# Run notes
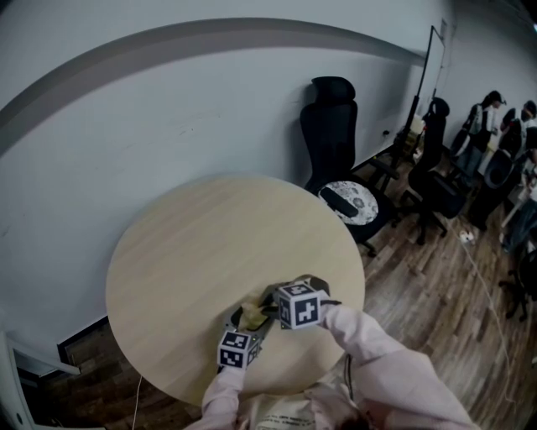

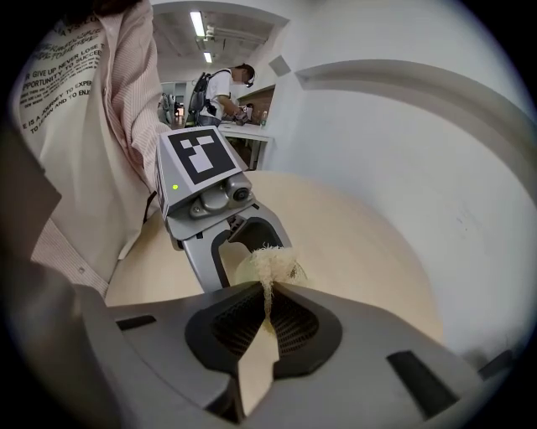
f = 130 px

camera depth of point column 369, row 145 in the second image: 54.3 cm
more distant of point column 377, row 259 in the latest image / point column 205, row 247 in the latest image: point column 377, row 259 in the latest image
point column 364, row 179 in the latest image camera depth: 60.4 cm
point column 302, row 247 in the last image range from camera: 27.7 cm
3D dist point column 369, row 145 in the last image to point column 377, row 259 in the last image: 61.2 cm
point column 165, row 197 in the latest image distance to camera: 8.6 cm
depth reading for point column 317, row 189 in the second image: 52.6 cm
